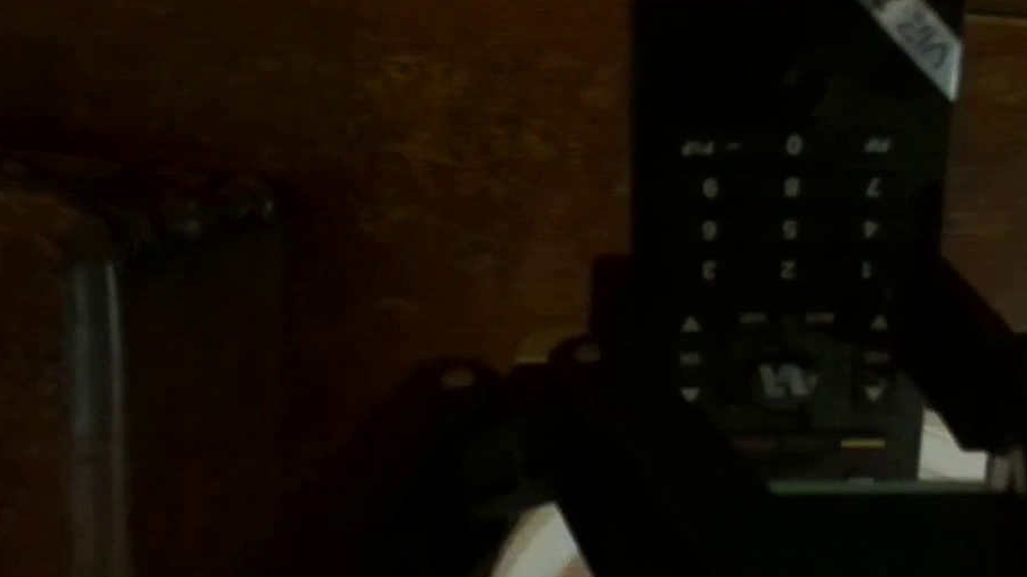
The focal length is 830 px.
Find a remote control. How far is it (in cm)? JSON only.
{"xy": [799, 65], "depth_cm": 13.9}
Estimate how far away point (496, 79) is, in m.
0.329
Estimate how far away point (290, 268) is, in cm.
35.1
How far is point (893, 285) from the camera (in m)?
0.149
